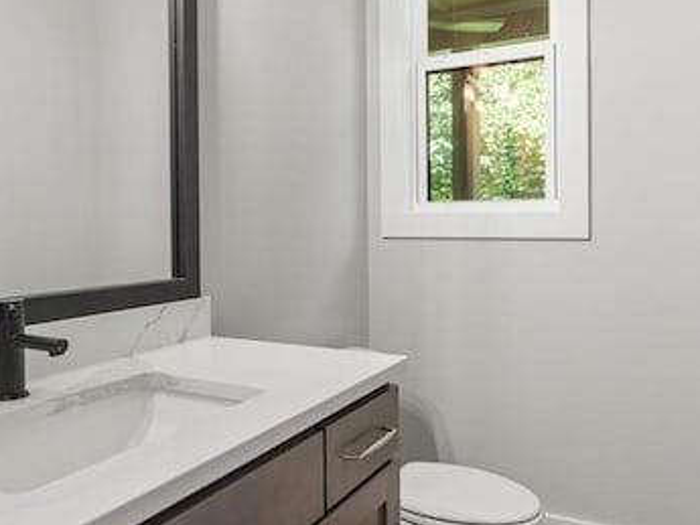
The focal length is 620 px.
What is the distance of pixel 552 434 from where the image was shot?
6.73ft

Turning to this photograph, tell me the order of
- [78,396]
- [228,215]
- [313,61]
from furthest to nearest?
[313,61] → [228,215] → [78,396]

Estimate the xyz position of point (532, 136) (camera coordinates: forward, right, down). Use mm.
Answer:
(2066, 621, -428)

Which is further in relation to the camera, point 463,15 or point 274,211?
point 463,15

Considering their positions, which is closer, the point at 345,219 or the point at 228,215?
the point at 228,215

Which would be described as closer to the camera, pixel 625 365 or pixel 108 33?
pixel 108 33

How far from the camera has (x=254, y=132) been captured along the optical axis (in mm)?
1736

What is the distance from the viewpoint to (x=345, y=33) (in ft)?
7.05

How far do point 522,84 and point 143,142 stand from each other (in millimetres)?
1295

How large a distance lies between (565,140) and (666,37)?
16.3 inches

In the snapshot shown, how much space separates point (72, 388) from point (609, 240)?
1551 millimetres

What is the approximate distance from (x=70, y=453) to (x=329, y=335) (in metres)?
1.11

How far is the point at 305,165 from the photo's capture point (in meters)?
1.95

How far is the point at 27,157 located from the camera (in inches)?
46.0

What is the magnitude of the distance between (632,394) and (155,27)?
5.59 ft

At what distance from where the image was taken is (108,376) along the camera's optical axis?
3.91ft

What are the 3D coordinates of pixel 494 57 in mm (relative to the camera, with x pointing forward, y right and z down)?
(2100, 500, -711)

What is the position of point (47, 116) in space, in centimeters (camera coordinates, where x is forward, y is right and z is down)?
(120, -58, -28)

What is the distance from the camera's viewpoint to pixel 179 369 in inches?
48.8

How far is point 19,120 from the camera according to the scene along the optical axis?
1.15 metres

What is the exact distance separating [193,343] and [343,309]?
0.77 m

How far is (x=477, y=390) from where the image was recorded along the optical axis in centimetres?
216

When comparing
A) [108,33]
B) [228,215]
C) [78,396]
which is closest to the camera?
[78,396]
